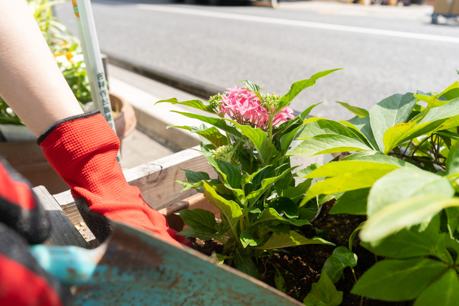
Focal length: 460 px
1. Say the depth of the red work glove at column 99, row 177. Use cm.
61.7
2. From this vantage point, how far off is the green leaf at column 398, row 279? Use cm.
47.2
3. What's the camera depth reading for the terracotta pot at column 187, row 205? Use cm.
75.9
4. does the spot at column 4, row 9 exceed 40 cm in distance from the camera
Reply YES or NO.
YES
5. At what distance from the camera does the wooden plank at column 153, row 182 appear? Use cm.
77.3
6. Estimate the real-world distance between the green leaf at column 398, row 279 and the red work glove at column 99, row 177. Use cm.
39.0
